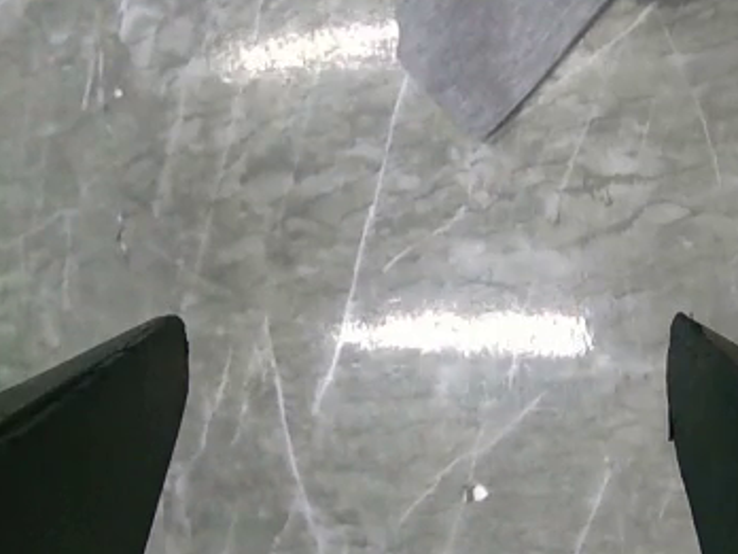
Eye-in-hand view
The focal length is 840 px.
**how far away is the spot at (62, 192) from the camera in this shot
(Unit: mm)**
426

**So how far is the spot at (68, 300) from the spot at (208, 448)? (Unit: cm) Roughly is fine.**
11

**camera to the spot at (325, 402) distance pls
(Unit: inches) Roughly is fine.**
15

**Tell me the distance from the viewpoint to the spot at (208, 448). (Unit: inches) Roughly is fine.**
16

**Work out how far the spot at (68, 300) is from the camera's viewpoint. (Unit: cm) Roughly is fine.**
44

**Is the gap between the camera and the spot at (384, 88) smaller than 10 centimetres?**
No

